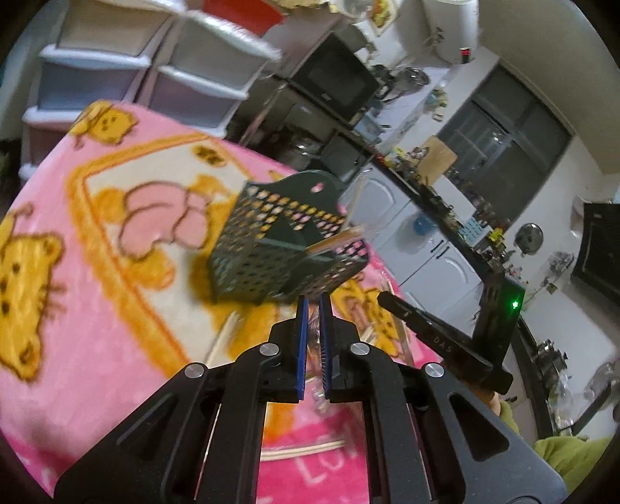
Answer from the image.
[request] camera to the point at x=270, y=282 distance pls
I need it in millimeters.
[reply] 264 mm
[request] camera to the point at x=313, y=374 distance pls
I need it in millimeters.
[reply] 258 mm
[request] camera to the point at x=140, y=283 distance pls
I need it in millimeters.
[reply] 200 mm
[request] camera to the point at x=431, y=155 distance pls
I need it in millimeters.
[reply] 1851 mm
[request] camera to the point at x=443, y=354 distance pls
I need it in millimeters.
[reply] 168 mm
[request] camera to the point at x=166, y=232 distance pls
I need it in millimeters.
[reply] 266 mm
